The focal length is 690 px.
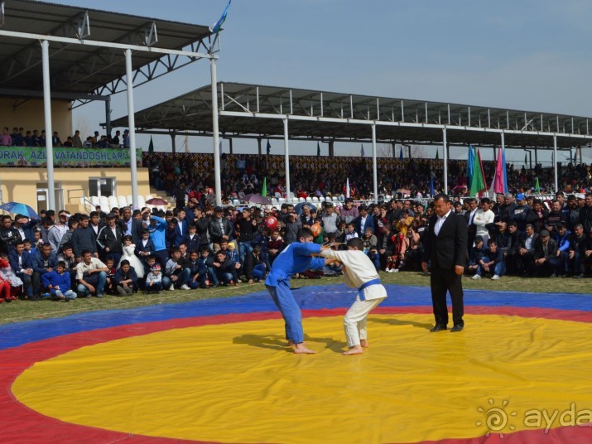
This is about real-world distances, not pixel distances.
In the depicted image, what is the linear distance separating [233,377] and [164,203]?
15609 mm

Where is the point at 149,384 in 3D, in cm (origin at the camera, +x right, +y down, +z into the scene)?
(-127, 141, 601)

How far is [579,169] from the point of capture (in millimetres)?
50701

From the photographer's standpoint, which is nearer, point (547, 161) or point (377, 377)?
point (377, 377)

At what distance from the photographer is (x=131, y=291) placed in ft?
44.5

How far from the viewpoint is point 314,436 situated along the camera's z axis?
14.6 feet

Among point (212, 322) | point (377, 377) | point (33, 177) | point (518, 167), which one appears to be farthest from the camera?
point (518, 167)

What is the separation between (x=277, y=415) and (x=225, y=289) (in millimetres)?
8978

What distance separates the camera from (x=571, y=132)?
4323 cm

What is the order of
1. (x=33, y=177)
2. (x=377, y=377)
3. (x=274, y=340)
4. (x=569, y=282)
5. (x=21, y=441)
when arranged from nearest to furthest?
(x=21, y=441), (x=377, y=377), (x=274, y=340), (x=569, y=282), (x=33, y=177)

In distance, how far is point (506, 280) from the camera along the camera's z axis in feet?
45.0

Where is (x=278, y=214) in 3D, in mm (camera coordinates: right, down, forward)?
(-430, -174, 17067)

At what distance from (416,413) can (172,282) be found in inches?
383

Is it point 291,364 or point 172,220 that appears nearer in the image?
point 291,364

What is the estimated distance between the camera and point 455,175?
44.5 meters

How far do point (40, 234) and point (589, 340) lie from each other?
35.2 ft

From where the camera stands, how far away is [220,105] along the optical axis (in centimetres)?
2887

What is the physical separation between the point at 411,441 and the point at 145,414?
78.9 inches

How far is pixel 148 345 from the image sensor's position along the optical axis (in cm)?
802

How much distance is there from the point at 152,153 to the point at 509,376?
2696cm

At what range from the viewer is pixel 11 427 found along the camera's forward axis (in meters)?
4.95

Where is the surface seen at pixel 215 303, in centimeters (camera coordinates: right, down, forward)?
(-140, 142, 1200)

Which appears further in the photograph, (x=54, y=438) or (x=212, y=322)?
(x=212, y=322)
